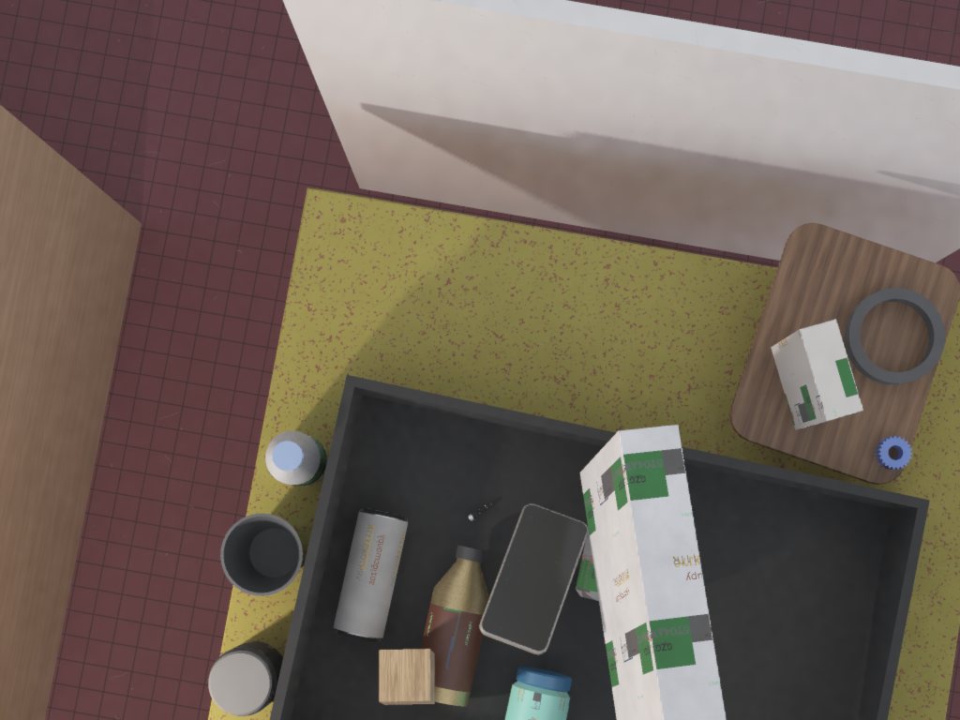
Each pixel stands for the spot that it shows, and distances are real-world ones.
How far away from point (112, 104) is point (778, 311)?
115.5cm

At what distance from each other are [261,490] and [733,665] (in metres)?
0.537

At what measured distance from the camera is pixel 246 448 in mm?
2515

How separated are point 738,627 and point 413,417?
0.412 m

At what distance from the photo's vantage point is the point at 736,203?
7.178 feet

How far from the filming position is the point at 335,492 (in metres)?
1.825

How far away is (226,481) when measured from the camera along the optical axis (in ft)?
8.238

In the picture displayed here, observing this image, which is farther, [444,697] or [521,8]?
[444,697]

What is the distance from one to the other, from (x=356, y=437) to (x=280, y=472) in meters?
0.139

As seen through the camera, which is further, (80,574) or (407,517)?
(80,574)

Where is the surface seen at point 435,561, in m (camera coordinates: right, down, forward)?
(-0.048, 0.215, 1.889)

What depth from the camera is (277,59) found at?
8.419 ft

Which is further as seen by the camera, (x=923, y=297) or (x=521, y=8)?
(x=923, y=297)

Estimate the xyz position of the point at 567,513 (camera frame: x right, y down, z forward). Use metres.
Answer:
(0.094, 0.164, 1.892)

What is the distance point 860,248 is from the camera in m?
1.846

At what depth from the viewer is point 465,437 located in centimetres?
190.0

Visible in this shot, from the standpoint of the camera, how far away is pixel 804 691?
6.144ft
